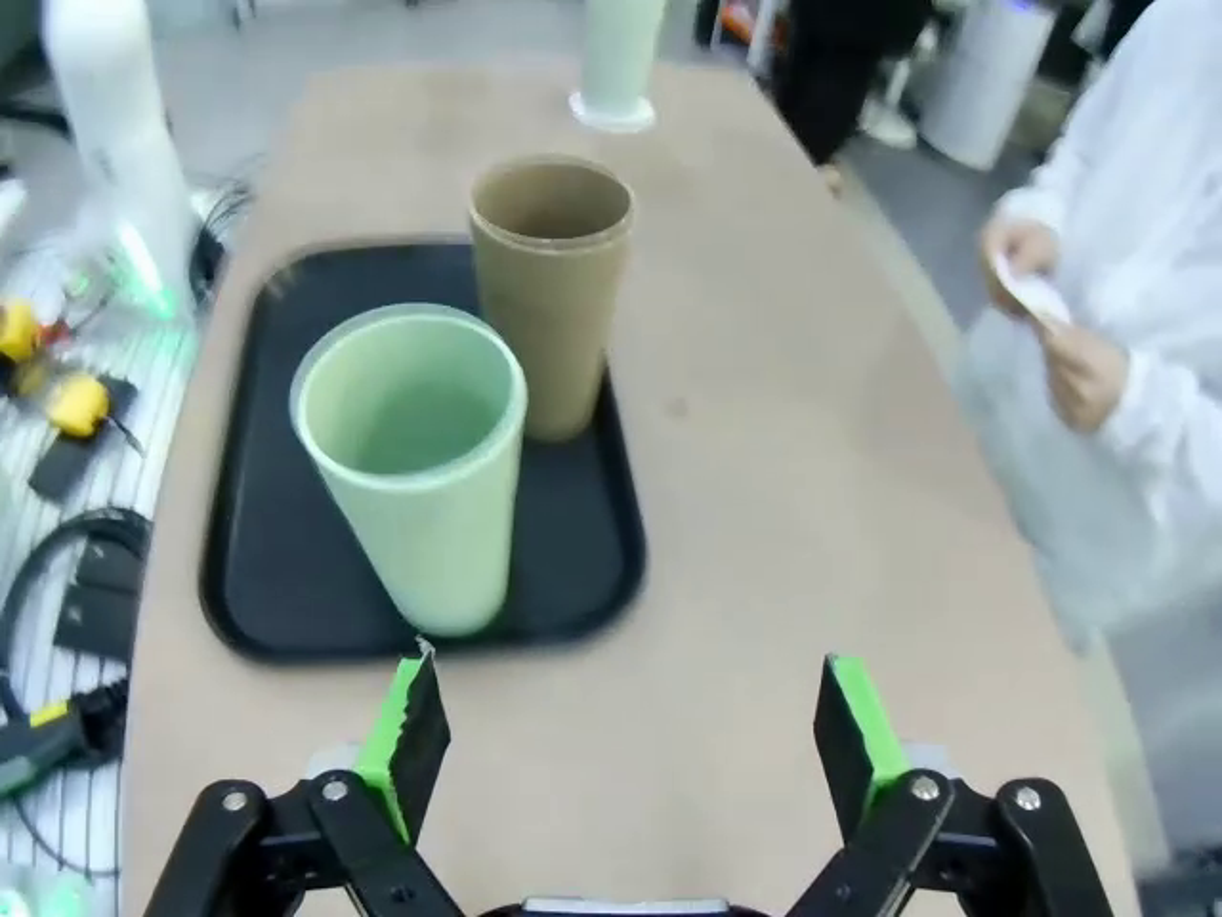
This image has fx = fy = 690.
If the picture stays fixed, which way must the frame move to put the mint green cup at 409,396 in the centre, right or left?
left
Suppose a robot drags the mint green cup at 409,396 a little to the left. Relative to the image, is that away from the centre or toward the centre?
away from the centre
